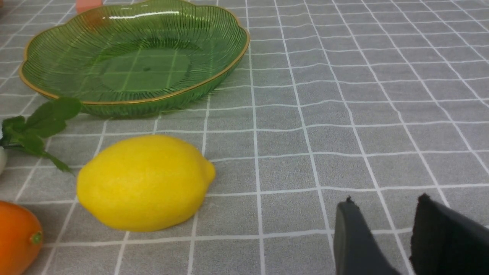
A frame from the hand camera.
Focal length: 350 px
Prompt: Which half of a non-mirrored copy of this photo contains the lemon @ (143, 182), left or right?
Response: left

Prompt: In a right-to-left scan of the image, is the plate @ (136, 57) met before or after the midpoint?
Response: after

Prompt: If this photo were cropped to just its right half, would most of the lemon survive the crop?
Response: no

